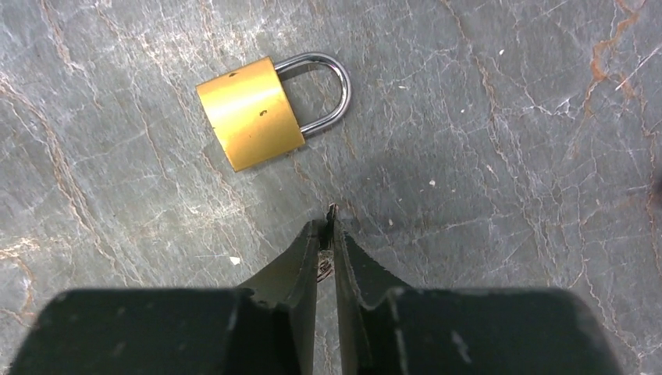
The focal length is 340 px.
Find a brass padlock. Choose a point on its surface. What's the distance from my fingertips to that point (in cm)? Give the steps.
Where the fingertips would meet: pixel (326, 227), depth ~ 14.9 cm
Brass padlock: pixel (258, 132), depth ~ 13.1 cm
Ahead = object depth - fingertip depth = 13.1 - 14.9 = -1.8 cm
Right of the fingertips ~ -2.6 cm
Down from the fingertips ~ -3.9 cm
Total distance = sqrt(ahead**2 + right**2 + down**2) = sqrt((-1.8)**2 + (-2.6)**2 + (-3.9)**2) = 5.0 cm
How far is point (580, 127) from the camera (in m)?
0.153
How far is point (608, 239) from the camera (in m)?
0.165
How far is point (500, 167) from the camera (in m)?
0.154
